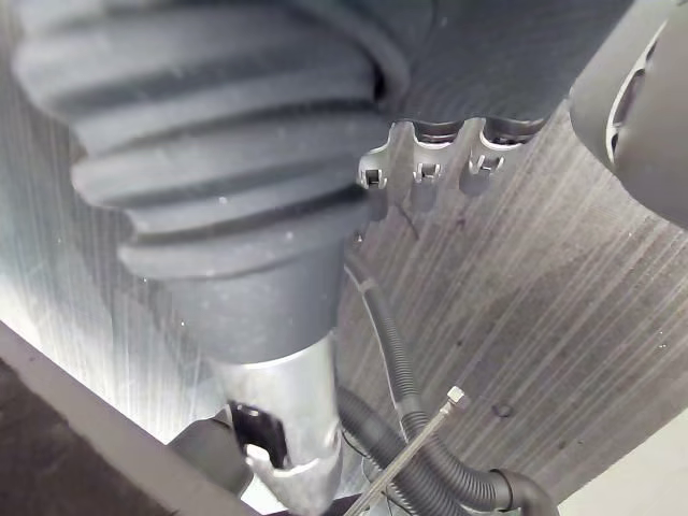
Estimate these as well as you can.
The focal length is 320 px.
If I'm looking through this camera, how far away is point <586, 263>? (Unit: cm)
The depth is 58.4cm.

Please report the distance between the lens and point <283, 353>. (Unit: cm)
Approximately 6.3cm.

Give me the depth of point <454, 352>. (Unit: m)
0.731m from the camera.

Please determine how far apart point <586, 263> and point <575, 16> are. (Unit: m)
Looks like 0.652m.

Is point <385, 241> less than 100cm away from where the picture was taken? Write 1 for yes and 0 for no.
1

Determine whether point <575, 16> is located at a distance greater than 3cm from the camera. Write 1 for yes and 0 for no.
1

